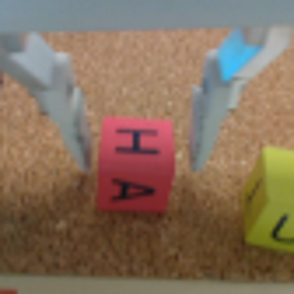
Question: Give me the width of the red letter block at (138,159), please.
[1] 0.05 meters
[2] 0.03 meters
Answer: [2] 0.03 meters

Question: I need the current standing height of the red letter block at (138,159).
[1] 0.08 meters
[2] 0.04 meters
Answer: [2] 0.04 meters

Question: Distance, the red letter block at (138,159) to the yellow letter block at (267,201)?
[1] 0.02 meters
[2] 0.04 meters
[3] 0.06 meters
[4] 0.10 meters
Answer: [3] 0.06 meters

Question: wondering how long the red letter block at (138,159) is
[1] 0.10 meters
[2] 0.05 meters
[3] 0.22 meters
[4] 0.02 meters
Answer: [2] 0.05 meters

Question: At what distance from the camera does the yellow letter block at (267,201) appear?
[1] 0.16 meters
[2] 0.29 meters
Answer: [1] 0.16 meters

